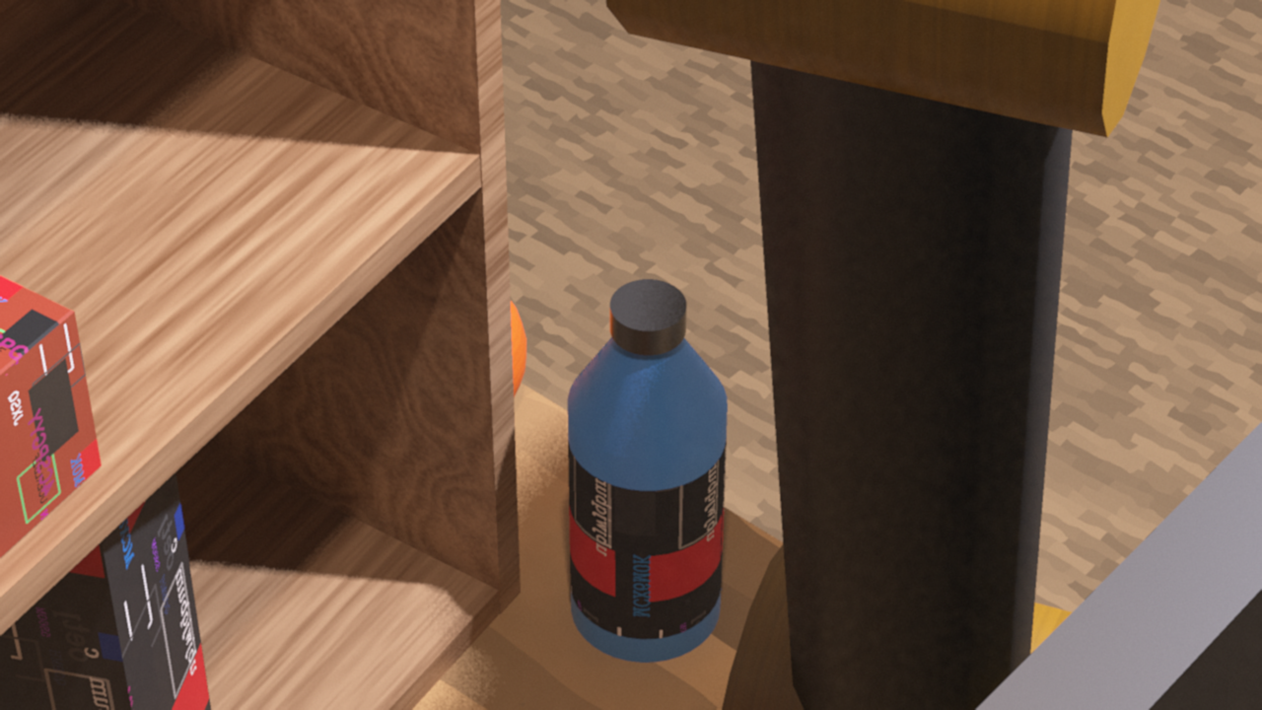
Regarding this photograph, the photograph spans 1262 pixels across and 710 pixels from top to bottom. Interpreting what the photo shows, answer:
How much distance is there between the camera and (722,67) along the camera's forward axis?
8.404ft

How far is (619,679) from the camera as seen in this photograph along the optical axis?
1.221 metres

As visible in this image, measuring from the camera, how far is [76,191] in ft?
3.464

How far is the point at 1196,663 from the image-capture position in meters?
0.453

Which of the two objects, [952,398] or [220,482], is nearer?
[952,398]

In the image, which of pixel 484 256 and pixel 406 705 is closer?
pixel 484 256

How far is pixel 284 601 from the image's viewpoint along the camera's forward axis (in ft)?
4.042

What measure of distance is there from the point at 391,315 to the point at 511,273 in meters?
1.202

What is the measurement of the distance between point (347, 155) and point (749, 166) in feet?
4.623

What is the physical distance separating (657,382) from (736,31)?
0.544 metres

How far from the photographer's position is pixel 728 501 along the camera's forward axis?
85.75 inches

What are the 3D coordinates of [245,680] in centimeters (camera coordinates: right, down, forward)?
(-15.9, 13.5, 120.0)

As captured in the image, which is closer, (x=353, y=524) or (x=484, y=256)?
(x=484, y=256)

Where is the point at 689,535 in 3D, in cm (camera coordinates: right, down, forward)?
(2.4, 7.4, 118.1)

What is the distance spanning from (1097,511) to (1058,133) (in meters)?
1.544

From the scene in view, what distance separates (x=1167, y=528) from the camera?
47.1 cm

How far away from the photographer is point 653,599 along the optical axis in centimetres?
120.0
